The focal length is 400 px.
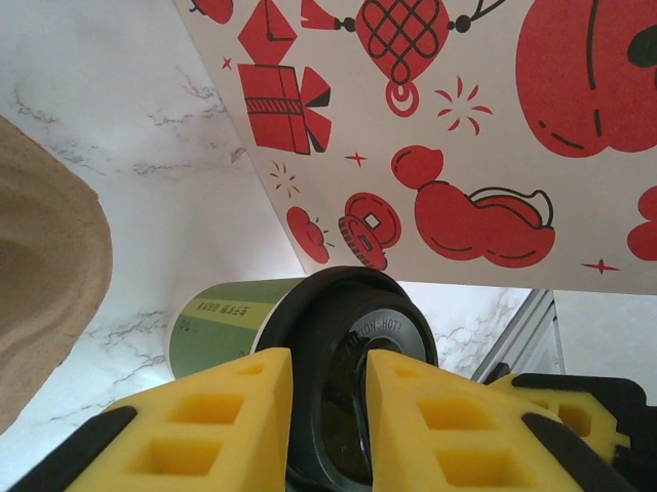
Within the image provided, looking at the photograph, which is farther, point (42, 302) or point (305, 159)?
point (305, 159)

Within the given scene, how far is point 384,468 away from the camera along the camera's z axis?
73 millimetres

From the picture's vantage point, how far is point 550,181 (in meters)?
0.148

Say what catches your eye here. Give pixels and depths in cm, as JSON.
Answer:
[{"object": "green paper cup", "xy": [217, 323], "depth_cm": 16.9}, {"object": "brown holder", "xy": [41, 267], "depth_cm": 13.0}]

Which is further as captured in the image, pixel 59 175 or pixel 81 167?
pixel 81 167

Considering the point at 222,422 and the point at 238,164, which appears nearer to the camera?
the point at 222,422

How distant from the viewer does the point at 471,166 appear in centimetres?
16.3

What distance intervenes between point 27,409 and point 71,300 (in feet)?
0.297

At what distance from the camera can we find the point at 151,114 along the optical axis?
0.683 feet

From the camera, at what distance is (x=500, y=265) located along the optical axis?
0.183m

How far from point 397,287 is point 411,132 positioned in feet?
0.218

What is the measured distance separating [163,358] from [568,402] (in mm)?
184

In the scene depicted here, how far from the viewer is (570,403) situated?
0.422ft

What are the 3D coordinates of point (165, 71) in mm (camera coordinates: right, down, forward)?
(-86, -93, 213)

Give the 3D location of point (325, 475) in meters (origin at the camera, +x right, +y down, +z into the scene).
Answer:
(0.000, 0.070, 0.121)

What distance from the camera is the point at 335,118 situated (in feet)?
0.635

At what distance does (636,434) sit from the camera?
0.377ft

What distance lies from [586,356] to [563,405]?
2.111ft
